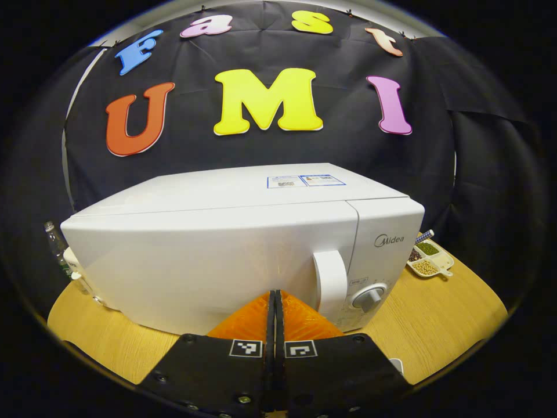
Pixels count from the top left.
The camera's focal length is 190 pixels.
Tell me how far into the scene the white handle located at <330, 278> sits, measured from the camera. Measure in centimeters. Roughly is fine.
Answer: 12
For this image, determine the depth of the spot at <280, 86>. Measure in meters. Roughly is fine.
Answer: 0.49
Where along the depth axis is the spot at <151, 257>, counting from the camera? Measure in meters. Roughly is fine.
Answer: 0.12
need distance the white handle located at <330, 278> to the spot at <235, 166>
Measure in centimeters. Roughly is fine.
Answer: 52
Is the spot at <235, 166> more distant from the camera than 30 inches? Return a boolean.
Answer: False
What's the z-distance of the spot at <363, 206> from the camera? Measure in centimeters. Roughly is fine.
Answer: 13
